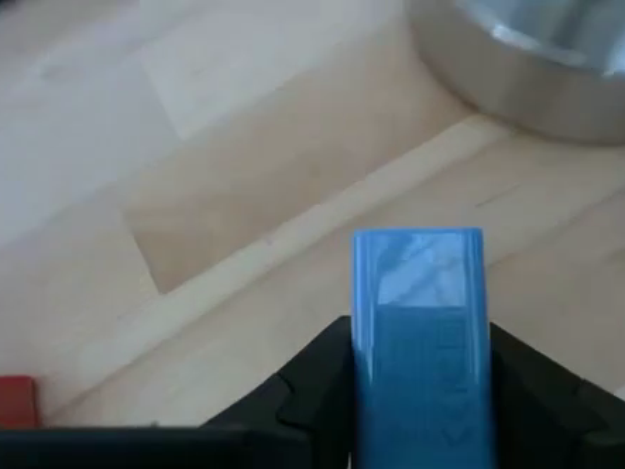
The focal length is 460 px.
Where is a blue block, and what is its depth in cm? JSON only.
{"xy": [423, 458], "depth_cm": 8.0}
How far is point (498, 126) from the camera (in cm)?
15.1
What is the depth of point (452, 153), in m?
0.151
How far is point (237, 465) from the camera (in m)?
0.035
